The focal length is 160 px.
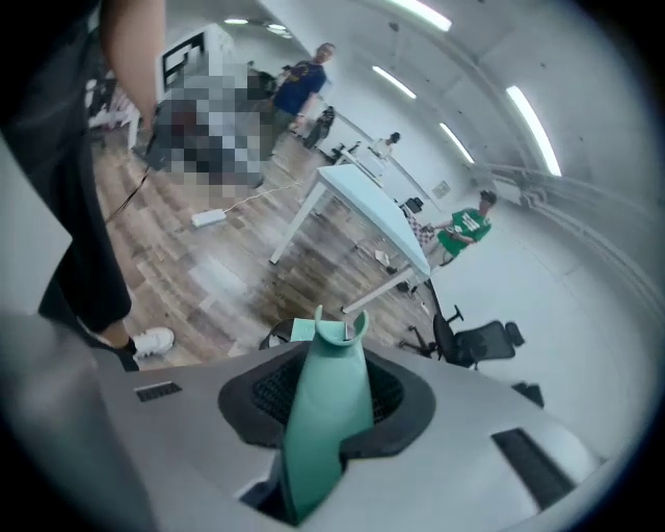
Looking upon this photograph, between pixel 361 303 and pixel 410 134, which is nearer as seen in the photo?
pixel 361 303

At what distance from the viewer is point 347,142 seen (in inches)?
161.81

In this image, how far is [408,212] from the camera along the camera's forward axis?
2.835 metres

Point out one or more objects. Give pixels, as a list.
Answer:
- dustpan (302, 330)

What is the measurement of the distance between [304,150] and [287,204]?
3.093m

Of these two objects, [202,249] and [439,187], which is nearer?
[202,249]

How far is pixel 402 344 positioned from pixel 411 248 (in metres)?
1.112

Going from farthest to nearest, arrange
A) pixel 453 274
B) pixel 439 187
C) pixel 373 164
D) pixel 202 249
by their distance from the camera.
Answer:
1. pixel 439 187
2. pixel 453 274
3. pixel 373 164
4. pixel 202 249

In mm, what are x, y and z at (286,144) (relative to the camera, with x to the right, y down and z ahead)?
(-1011, -2728, 3031)

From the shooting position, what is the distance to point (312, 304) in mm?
1124

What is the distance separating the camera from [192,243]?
802mm

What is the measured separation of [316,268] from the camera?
4.522 feet

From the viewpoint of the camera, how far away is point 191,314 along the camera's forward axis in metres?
0.618

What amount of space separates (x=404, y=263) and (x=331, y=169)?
2.750 meters

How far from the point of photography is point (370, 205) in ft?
2.509

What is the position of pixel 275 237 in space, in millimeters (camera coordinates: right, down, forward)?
(-465, -225, 1290)

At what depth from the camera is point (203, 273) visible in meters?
0.763

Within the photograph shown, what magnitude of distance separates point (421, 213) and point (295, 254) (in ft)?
16.688
